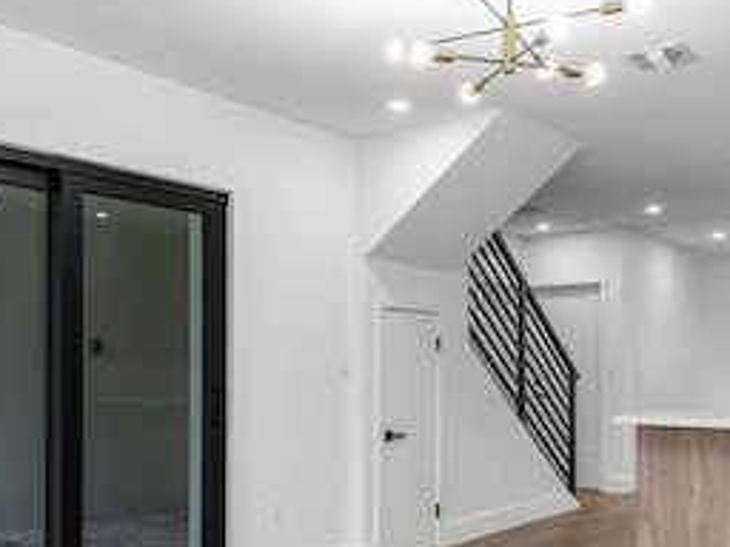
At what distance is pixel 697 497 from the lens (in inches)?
218

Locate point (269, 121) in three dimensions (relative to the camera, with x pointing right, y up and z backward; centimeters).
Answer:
(-56, 88, -533)

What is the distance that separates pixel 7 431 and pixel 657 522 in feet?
13.0

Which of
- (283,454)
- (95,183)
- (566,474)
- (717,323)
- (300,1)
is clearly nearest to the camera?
(300,1)

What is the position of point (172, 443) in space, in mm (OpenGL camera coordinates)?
(-1047, -930, -4772)

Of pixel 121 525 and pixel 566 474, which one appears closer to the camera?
pixel 121 525

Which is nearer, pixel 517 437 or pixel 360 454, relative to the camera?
pixel 360 454

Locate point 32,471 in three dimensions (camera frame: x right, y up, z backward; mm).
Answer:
(-1554, -933, -4084)

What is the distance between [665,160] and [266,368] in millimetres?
3303

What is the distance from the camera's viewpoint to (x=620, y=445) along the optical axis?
29.7 ft

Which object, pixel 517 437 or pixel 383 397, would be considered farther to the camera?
pixel 517 437

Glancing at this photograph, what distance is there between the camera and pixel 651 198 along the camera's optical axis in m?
7.78

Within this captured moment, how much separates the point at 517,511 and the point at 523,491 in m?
0.22

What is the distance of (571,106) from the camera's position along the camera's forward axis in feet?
16.9

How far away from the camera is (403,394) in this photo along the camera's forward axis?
6.04 metres

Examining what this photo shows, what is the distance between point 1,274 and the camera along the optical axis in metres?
4.07

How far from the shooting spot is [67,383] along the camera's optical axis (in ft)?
13.6

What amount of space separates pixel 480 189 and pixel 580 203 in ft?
8.09

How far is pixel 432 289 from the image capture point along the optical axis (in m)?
6.40

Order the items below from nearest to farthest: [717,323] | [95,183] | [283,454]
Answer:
[95,183] → [283,454] → [717,323]

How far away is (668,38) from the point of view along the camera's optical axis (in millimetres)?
4112

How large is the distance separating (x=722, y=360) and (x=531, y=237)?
3.24m

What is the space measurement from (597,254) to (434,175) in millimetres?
4306
